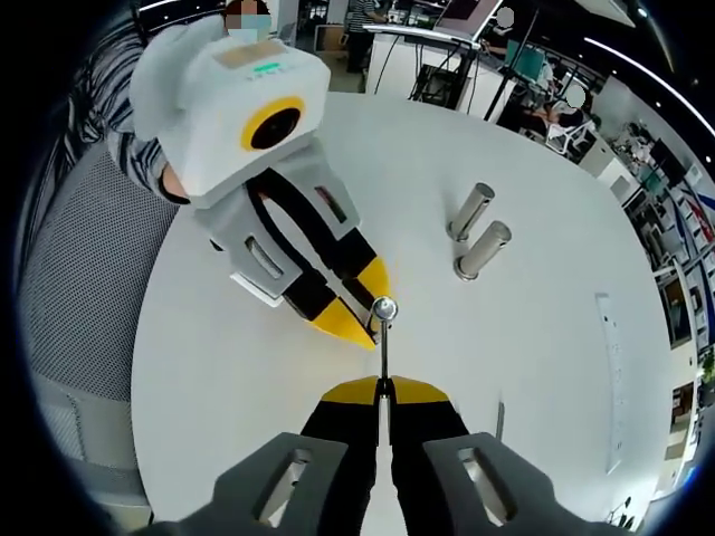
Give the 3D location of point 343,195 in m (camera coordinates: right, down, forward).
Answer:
(-0.017, -0.046, 0.136)

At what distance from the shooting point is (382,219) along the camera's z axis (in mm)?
228

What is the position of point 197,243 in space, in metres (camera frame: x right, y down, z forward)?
(-0.174, -0.030, 0.188)

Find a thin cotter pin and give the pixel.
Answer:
[382,352]

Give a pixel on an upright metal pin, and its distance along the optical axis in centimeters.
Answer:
[382, 309], 11.7 centimeters

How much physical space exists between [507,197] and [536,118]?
6.890 feet

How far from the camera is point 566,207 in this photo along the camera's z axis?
0.321 m

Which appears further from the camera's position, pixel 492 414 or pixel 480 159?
pixel 480 159

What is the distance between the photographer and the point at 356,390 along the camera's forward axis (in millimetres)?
92

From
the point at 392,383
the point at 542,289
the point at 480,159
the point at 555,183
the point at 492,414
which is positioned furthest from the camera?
the point at 555,183

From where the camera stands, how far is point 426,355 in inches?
6.79

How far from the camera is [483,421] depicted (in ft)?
0.492

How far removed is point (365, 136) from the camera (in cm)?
29.9

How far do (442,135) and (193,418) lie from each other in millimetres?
484

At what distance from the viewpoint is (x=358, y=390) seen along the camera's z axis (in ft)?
0.303

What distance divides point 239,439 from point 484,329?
0.219 m

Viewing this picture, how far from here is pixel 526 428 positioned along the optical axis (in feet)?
0.483

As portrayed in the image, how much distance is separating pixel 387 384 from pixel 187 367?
0.161m

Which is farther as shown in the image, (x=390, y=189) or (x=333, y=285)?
(x=390, y=189)
